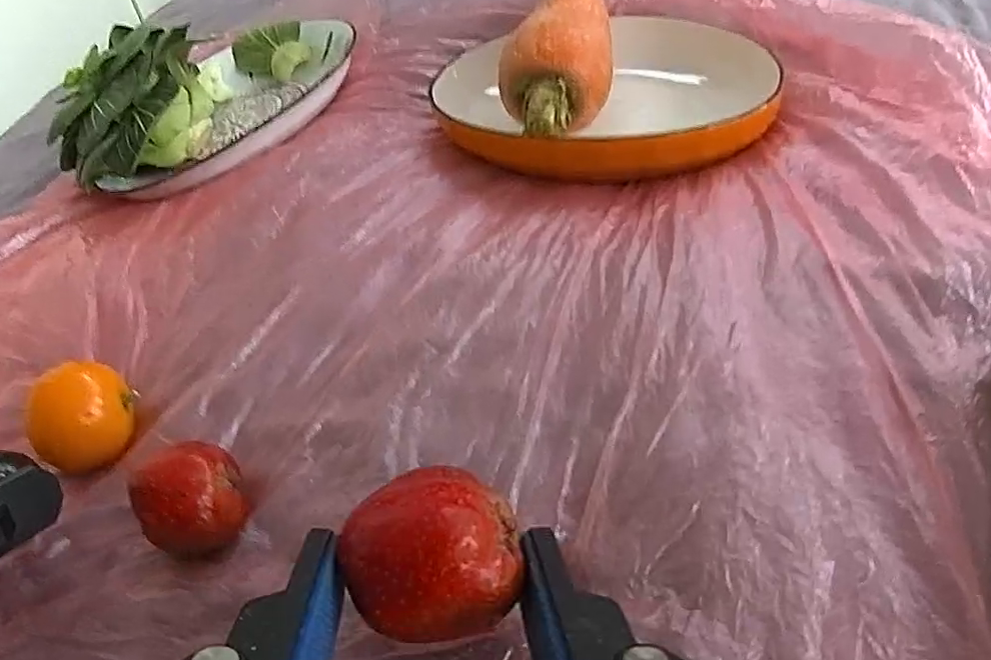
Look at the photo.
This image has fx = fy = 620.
Looking at the picture, what's the actual width of the red fruit? Round it. Tell me briefly.
Answer:
That'd be about 3 cm.
what is distance of the red fruit to the camera
Round it. Tell me briefly.
Answer:
10 cm.
